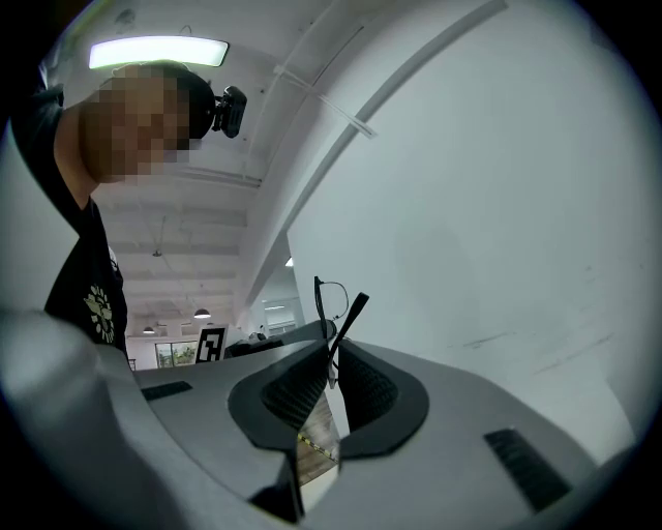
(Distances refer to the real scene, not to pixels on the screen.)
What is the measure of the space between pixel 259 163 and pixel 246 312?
4120 mm

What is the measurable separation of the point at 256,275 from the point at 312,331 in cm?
233.4

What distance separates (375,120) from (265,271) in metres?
2.053

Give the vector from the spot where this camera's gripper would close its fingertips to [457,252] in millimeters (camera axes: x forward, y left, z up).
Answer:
(289, -376, 87)

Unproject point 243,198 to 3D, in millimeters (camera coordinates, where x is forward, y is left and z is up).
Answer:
(2521, 1674, 1199)

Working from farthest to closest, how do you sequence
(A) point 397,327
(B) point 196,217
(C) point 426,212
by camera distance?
(B) point 196,217, (A) point 397,327, (C) point 426,212

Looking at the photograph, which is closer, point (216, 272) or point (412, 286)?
point (412, 286)

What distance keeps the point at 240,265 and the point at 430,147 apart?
170.71 inches

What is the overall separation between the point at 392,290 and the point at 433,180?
16.56 inches

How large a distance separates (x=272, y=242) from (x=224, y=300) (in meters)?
5.715

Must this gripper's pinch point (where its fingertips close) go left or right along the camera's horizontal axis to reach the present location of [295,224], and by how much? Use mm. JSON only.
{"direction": "left", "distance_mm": 312}

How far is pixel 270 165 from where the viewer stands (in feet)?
5.932

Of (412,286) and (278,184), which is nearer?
(412,286)

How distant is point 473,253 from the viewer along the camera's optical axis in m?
0.360

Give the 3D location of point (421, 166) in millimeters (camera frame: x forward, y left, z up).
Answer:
(467, -314, 351)

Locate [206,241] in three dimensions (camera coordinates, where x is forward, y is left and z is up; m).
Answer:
(3.193, 3.151, 0.530)

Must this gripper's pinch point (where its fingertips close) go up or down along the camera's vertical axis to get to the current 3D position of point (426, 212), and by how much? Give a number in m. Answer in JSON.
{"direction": "up", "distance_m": 0.223}

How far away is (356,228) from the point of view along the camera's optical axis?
72.0 centimetres

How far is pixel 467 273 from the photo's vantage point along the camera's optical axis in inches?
14.71

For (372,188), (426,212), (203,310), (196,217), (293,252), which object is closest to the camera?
(426,212)

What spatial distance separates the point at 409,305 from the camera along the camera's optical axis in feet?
1.694

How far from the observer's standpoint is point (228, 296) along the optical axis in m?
5.303

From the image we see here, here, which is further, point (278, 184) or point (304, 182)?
point (278, 184)

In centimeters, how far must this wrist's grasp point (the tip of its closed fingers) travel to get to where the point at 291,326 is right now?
525.6

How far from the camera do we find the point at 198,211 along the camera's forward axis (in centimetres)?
233.1

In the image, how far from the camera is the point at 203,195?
208.9 centimetres

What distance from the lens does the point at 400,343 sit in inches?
20.95
